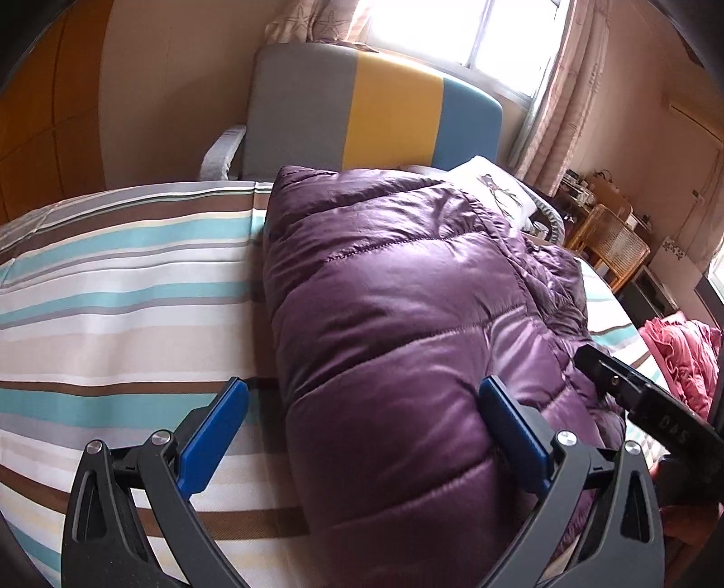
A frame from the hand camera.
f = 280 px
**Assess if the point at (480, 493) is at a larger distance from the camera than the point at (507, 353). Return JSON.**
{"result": false}

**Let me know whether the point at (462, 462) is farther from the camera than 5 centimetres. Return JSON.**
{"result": true}

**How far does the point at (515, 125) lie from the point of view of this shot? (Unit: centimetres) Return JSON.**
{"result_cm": 123.8}

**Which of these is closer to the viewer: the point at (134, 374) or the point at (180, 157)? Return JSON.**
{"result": "point at (134, 374)"}

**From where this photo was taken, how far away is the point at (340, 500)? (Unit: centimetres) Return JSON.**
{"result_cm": 8.9}

